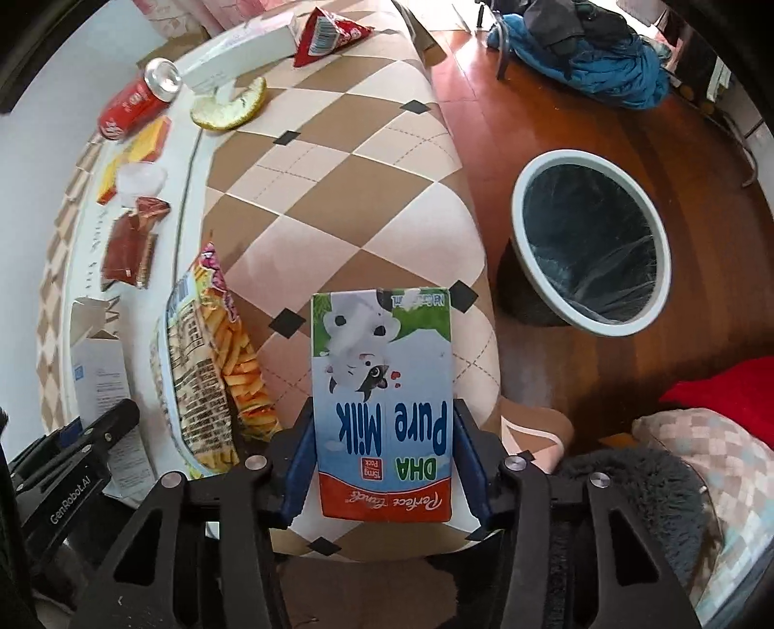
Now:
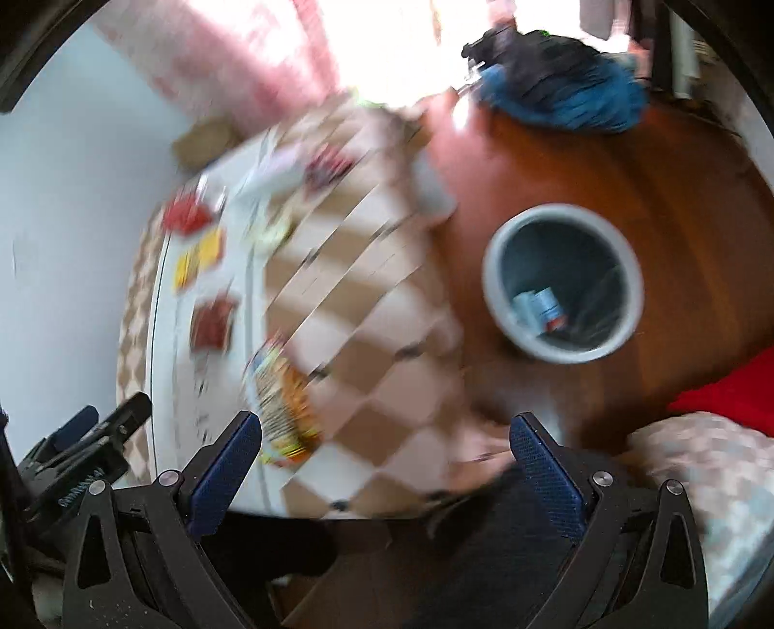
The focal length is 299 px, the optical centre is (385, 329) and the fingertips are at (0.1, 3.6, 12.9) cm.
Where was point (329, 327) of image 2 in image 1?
[307, 245]
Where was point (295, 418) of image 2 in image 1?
[241, 413]
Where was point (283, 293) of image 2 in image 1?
[234, 190]
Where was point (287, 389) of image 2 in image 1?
[224, 357]
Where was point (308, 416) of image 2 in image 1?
[263, 410]
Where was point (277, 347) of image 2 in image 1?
[207, 272]
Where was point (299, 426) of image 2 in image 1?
[249, 427]
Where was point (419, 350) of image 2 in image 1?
[473, 292]
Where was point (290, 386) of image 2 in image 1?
[230, 353]
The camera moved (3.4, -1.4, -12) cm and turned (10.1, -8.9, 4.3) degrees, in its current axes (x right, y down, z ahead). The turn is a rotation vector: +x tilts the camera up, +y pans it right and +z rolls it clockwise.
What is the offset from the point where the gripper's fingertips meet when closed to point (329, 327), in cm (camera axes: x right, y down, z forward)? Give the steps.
In image 1: (307, 245)
Lens distortion: small
Corrected for the turn = (307, 245) rotated by (-10.1, 8.9, -4.3) degrees = (353, 305)
Disparity in x = 353 - 329 = 24 px
Pixels from centre = 353 - 385 = -32 px
Depth = (focal length * move right - pixels from centre * move ahead) / disparity = (299 * 3.4 - (-32) * (-12)) / 24 = (1016.6 - 384) / 24 = 632.6 / 24 = 26.4 cm
Right of the camera = (x - centre x) * depth / focal length = (329 - 385) * 26.4 / 299 = -4.9 cm
Down from the camera = (y - centre y) * depth / focal length = (327 - 329) * 26.4 / 299 = -0.2 cm
Offset = (right, down, depth) - fingertips = (-4.9, -0.2, 26.4) - (0.1, 3.6, 12.9) = (-5.0, -3.8, 13.5) cm
Between the fingers? no
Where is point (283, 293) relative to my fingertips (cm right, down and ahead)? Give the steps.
In image 1: (234, 190)
Lens distortion: too large to triangulate
Estimated depth ≈ 30.0 cm
Right of the camera ≈ -10.6 cm
Down from the camera ≈ -3.7 cm
Offset = (right, down, depth) - fingertips = (-10.6, -3.7, 30.0) - (0.1, 3.6, 12.9) = (-10.7, -7.3, 17.1) cm
Between the fingers? no
